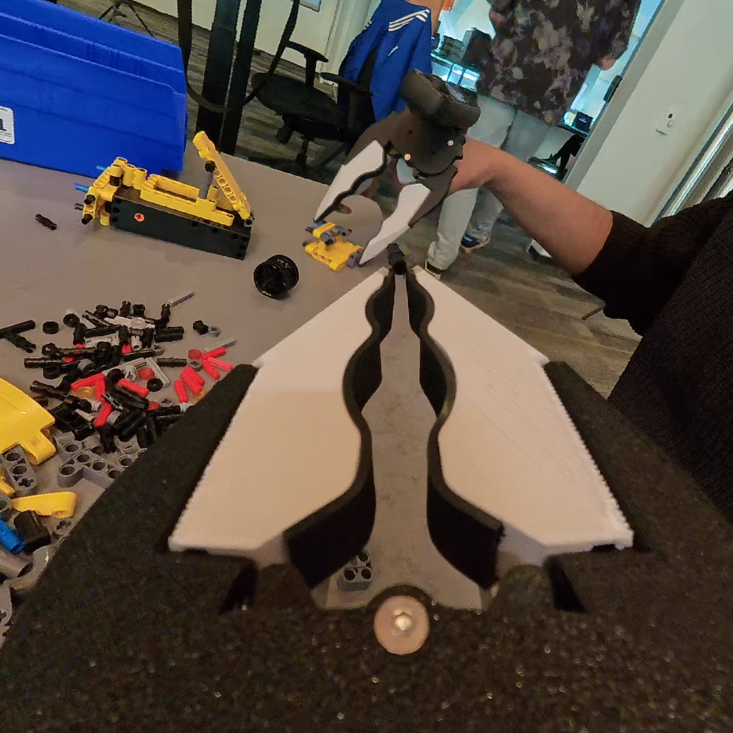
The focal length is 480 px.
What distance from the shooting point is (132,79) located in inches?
15.37

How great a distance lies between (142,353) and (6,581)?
136 mm

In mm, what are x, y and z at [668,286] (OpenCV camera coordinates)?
(308, -84, 453)

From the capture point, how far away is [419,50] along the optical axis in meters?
1.979

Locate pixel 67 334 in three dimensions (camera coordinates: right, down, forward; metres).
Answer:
(-0.171, -0.021, 0.291)

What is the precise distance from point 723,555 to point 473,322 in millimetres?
61

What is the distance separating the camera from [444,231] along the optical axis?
2.259 metres

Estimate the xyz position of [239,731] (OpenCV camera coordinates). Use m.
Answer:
(-0.011, 0.033, 0.049)

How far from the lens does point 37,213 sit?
0.376 metres

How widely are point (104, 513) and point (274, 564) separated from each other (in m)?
0.027

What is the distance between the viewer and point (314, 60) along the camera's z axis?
2315 millimetres

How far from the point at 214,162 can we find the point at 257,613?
389 millimetres

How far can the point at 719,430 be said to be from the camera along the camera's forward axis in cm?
28.0

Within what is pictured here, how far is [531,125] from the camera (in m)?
1.899

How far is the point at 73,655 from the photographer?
0.059m

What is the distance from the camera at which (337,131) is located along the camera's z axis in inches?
84.01
